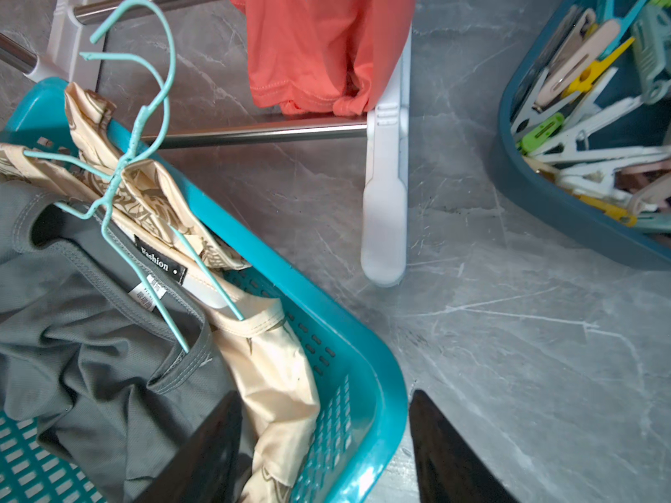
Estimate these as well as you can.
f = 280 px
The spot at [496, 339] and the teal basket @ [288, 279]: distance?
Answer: 16.7 cm
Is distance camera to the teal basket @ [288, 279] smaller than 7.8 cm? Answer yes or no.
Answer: No
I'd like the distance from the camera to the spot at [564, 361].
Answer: 20.8 cm
